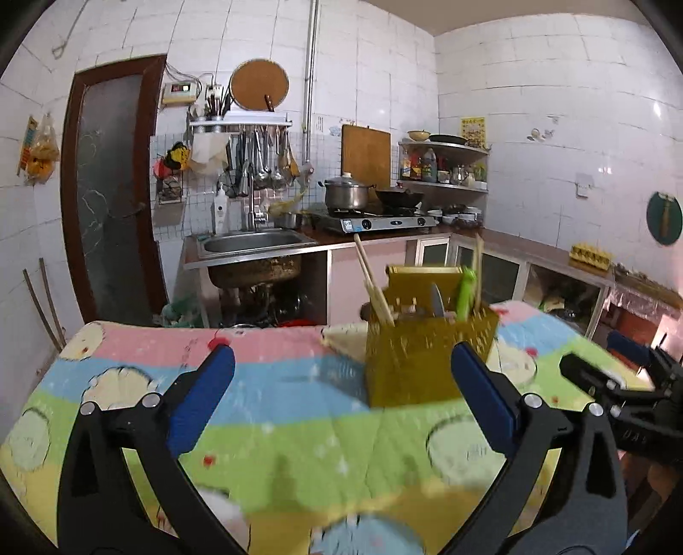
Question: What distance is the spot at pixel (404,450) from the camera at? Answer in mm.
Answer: Maybe 232 mm.

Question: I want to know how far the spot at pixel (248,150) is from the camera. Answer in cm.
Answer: The camera is 127.9 cm from the spot at pixel (248,150).

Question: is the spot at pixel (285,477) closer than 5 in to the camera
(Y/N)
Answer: N

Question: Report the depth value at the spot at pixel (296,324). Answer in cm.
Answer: The spot at pixel (296,324) sits about 142.2 cm away.

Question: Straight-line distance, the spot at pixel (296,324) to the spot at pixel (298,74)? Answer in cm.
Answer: Roughly 156.1 cm.

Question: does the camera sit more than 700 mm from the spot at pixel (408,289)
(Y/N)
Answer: N

